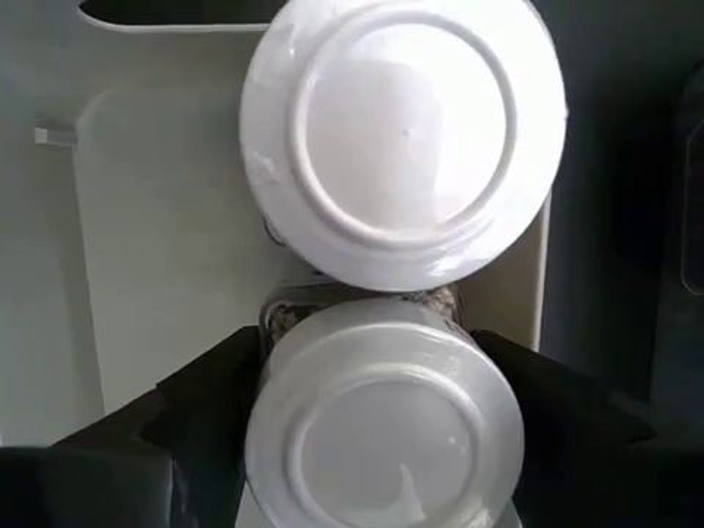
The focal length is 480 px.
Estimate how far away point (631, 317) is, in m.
0.20
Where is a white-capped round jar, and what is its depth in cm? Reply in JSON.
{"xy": [383, 442], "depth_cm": 7.8}
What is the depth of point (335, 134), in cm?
7.2
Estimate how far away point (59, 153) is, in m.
0.16
